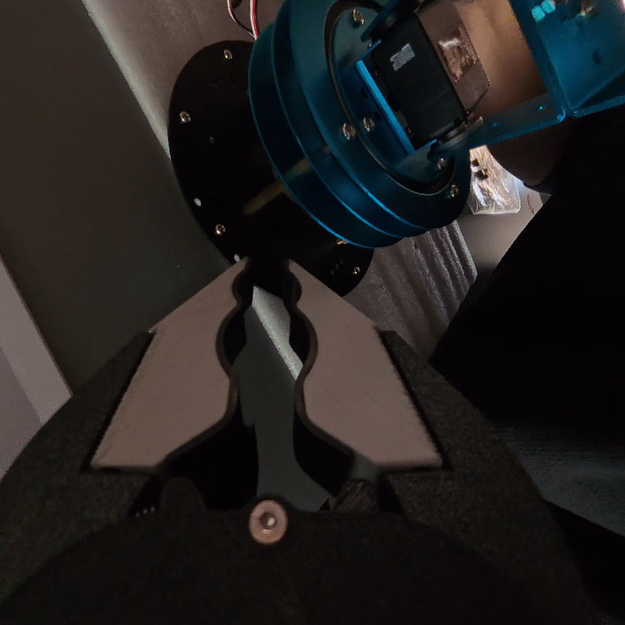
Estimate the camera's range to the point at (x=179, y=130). about 15.3 centimeters
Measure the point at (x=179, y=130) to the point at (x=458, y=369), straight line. about 24.4 centimeters
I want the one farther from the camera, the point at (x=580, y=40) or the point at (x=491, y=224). the point at (x=491, y=224)
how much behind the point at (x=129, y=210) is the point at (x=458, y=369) about 13.4 centimeters
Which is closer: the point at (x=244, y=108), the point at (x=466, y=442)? the point at (x=466, y=442)
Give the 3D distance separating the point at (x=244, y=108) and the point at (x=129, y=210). about 9.0 centimeters
